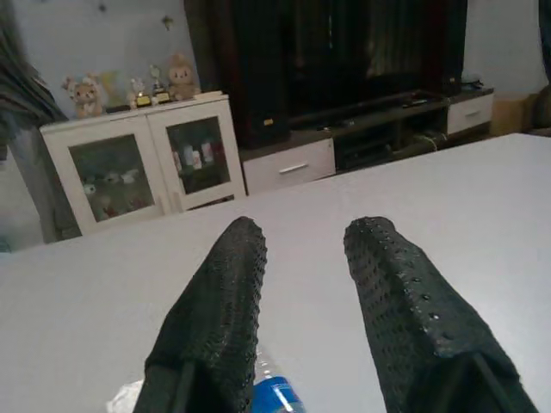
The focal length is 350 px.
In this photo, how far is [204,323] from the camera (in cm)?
6.1

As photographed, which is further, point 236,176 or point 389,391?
point 236,176

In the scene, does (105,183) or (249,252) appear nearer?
(249,252)

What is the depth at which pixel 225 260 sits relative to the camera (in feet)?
0.24

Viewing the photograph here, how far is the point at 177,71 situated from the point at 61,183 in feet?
2.07

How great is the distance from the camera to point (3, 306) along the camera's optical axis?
0.45 meters

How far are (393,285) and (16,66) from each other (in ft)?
4.88

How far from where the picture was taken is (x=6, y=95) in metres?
1.16

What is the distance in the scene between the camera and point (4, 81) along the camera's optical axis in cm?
115.6

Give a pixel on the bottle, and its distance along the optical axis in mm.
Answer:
(275, 396), 231 mm

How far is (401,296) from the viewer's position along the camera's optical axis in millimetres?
65

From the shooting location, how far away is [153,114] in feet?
3.94

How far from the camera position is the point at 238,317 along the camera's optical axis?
0.06 metres

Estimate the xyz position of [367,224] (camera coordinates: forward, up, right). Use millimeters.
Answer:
(92, -5, 23)

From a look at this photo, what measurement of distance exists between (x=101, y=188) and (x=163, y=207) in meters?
0.22

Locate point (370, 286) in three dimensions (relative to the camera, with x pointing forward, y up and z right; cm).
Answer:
(8.1, -1.9, 2.1)

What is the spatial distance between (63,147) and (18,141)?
34.5cm

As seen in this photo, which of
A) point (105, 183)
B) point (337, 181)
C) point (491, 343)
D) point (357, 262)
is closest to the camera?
point (491, 343)
